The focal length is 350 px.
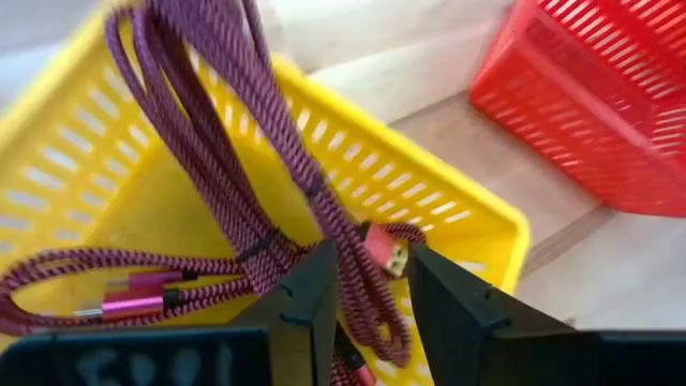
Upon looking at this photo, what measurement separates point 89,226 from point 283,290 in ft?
0.371

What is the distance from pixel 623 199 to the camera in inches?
8.06

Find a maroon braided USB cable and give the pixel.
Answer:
(214,128)

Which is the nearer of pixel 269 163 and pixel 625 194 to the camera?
pixel 269 163

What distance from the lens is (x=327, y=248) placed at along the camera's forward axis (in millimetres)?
102

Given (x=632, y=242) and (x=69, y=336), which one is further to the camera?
(x=632, y=242)

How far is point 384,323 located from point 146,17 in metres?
0.129

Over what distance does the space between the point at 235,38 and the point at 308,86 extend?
0.029m

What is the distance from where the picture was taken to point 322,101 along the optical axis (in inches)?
4.86

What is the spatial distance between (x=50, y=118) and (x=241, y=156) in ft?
0.237

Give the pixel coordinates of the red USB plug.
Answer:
(384, 249)

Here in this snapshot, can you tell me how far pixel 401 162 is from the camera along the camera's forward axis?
0.436ft

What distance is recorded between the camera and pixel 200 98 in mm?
118

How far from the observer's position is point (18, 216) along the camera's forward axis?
0.108 meters

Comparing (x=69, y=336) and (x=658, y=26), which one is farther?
(x=658, y=26)

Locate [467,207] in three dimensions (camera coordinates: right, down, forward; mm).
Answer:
(48, 4, 138)

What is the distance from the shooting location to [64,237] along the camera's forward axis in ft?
0.424

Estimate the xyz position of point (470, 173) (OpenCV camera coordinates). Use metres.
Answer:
(0.072, -0.013, 0.201)

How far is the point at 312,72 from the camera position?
0.608 feet
